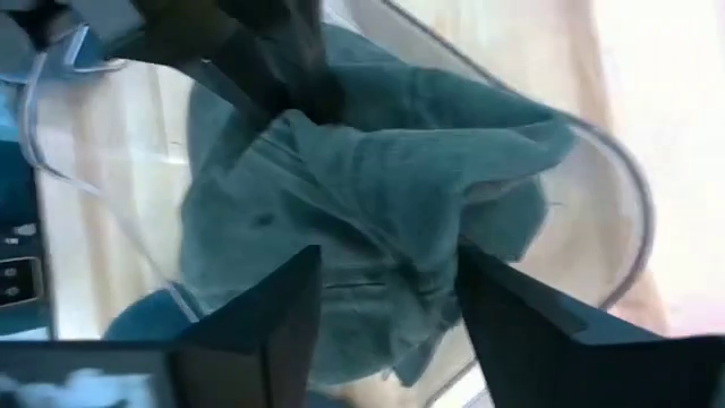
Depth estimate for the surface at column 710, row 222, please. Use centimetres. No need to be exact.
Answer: 17 cm
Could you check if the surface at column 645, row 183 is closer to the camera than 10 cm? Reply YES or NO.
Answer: NO
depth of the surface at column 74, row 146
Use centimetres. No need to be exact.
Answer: 35 cm
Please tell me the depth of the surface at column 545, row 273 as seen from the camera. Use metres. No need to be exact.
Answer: 0.19 m
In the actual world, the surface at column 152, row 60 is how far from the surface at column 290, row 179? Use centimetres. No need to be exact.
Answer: 7 cm
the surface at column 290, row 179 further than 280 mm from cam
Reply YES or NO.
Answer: NO
